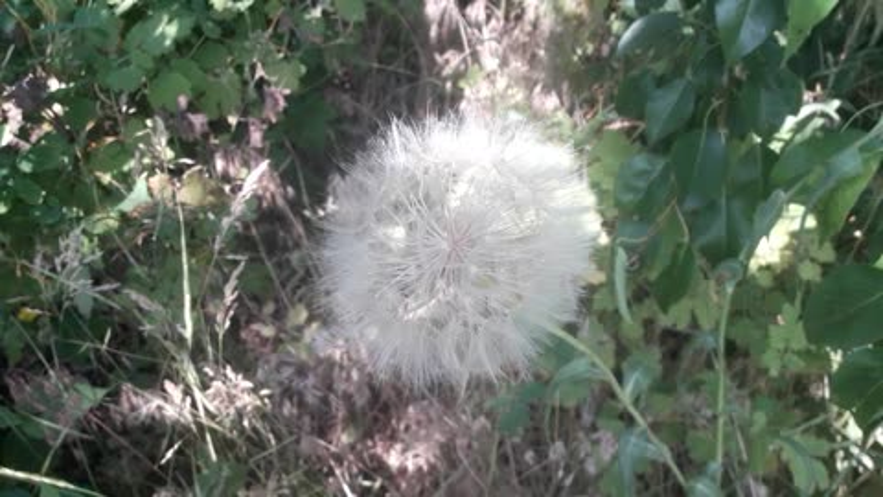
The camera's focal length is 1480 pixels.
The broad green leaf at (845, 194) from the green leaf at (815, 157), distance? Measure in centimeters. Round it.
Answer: 3 cm
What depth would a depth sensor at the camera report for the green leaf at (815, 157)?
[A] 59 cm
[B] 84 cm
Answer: A
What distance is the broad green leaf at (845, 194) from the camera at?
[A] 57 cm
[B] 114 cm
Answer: A
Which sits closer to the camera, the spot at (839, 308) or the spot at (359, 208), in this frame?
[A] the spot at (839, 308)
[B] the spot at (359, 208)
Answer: A
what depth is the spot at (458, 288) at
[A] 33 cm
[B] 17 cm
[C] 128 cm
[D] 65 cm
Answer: D
